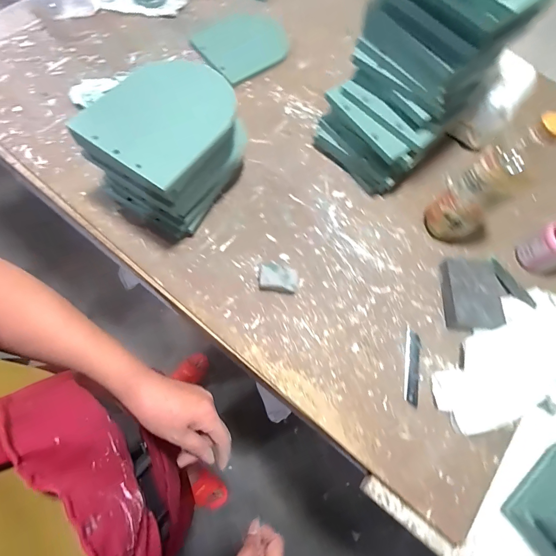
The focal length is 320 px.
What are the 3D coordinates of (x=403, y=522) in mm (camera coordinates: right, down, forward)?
(152, 298, 389)

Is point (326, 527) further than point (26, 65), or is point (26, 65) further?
point (326, 527)

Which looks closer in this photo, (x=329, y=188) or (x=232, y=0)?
(x=329, y=188)

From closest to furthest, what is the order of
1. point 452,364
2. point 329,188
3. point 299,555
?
point 452,364 → point 329,188 → point 299,555

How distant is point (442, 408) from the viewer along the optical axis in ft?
1.388

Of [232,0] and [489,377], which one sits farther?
[232,0]

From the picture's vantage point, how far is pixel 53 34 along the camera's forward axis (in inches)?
26.10

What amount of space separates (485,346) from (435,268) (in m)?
0.130

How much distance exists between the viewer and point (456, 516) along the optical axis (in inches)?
15.15

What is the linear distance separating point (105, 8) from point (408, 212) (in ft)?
2.484

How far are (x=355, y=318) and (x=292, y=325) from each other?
9.1 centimetres

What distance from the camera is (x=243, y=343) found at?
43.3 centimetres

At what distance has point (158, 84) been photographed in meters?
0.408

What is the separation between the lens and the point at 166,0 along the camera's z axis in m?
0.685

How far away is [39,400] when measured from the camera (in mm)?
214

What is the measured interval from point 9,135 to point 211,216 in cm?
38.4

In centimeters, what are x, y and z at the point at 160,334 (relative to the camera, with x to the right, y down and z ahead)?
(-47.7, 22.7, 129.7)

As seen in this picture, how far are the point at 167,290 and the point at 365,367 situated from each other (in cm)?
29.6

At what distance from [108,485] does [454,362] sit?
1.407ft

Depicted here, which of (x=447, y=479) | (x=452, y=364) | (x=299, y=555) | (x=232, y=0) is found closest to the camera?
(x=447, y=479)

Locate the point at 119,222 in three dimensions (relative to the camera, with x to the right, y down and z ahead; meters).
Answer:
(-0.242, -0.085, 0.491)

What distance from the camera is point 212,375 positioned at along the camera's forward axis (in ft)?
4.070

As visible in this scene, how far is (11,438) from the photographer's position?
0.604 ft
